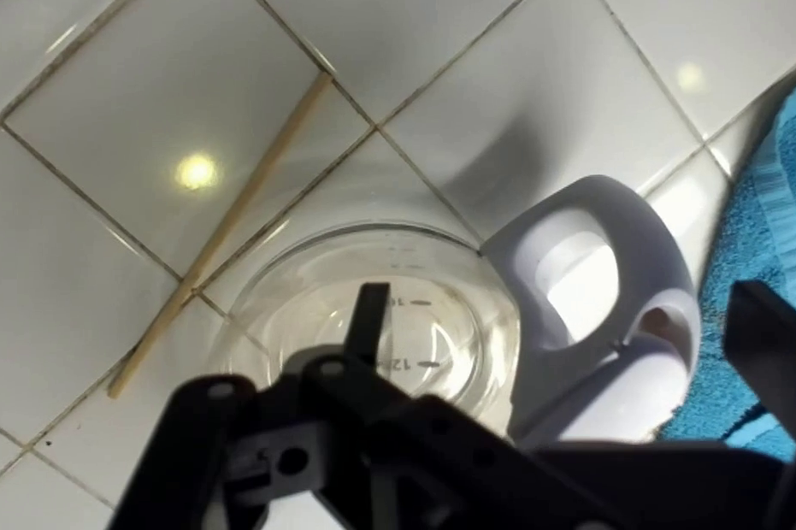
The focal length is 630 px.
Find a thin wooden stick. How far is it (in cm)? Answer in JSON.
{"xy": [308, 101], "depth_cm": 27.0}
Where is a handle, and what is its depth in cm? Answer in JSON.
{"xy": [597, 206], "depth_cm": 23.4}
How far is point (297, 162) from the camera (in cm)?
27.8
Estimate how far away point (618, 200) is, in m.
0.23
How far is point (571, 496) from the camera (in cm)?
7.5
